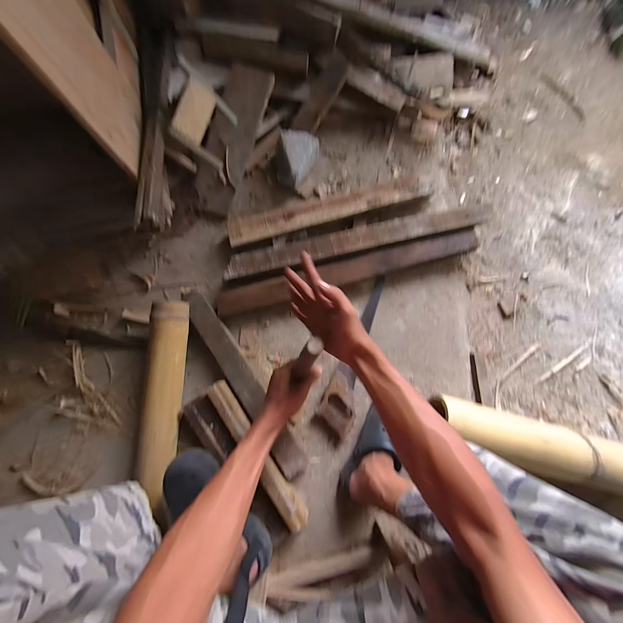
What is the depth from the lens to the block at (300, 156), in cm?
78.3
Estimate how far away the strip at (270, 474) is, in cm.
63.1
